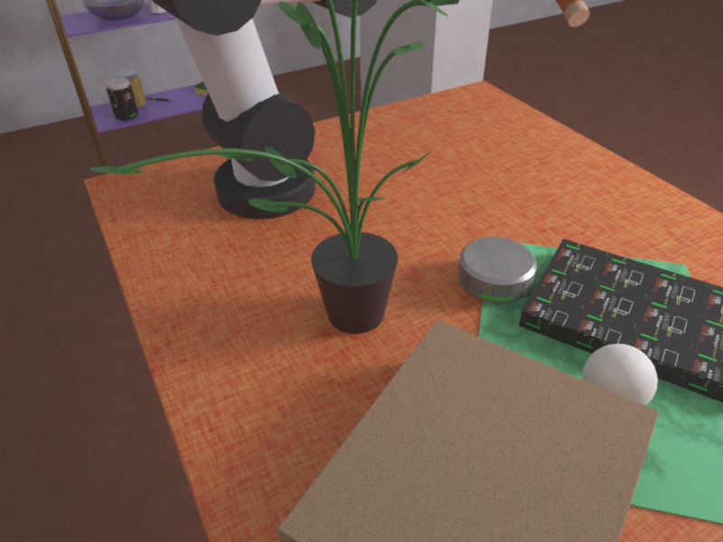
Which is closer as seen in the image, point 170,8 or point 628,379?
point 628,379

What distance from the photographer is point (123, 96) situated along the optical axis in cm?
183.7

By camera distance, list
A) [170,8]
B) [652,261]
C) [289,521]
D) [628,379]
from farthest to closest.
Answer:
[652,261] > [170,8] > [628,379] > [289,521]

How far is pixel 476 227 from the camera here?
770mm

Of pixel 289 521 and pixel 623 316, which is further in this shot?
pixel 623 316

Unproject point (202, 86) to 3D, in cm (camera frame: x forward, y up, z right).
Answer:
(202.1, 63.1, -54.2)

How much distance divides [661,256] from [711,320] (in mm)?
136

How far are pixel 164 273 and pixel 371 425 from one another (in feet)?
1.179

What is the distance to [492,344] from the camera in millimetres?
537

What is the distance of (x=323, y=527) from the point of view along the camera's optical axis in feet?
1.341

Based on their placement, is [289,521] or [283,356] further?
[283,356]

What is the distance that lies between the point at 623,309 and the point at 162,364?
1.563 feet

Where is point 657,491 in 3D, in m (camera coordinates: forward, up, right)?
(0.483, -0.180, 0.242)

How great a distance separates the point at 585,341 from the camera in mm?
594

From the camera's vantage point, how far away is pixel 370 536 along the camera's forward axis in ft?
1.325

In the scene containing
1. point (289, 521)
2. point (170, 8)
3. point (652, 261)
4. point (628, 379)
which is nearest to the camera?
point (289, 521)

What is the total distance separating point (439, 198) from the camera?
32.40 inches

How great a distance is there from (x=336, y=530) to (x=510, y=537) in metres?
0.118

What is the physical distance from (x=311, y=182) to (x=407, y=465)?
461 mm

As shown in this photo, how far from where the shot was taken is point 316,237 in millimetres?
758

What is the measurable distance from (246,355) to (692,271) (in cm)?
52.3

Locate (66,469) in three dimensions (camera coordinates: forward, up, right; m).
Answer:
(1.273, -0.427, -0.635)

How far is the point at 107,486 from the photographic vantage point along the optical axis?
1.241 metres
